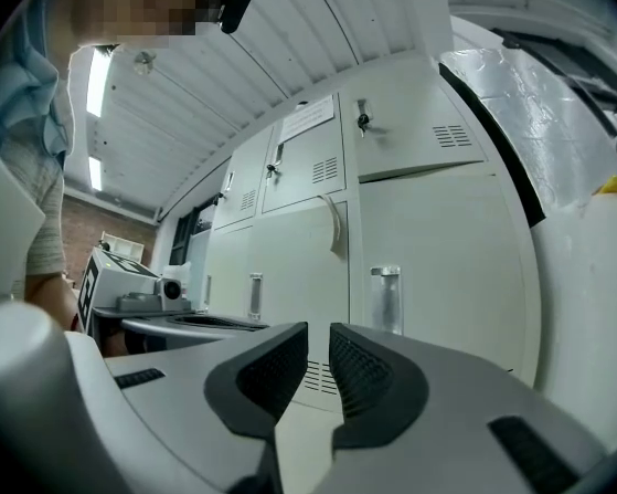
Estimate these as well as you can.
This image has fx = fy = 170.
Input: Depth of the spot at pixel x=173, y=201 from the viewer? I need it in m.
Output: Its depth is about 2.815 m.
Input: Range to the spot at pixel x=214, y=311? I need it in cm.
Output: About 50.1 cm from the camera.
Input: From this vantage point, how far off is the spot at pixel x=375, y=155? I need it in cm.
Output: 29.2 cm from the camera.
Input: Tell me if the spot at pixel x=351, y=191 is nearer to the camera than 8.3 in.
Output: no
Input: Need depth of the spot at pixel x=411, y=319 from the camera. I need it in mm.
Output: It's 206 mm away.
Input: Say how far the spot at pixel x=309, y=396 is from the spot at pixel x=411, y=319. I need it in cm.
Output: roughly 24.6 cm
